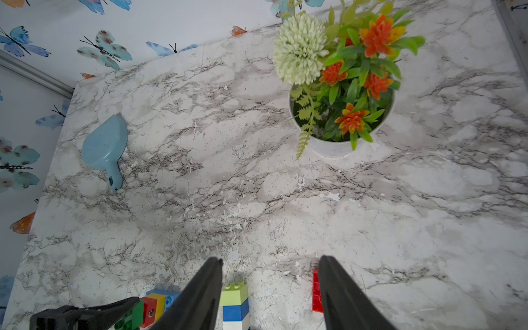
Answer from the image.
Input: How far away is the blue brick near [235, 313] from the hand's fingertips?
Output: 249 mm
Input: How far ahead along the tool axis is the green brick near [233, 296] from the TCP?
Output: 109 mm
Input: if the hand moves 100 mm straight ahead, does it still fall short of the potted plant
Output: yep
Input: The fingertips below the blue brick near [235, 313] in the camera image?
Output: nope
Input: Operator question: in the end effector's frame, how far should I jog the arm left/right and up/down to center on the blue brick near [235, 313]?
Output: left 47 mm, then down 226 mm
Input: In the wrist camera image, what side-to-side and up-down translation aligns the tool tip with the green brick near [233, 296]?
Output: left 51 mm, then down 213 mm
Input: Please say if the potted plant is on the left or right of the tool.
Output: right
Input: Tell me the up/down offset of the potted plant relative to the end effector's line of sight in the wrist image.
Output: up 93 mm
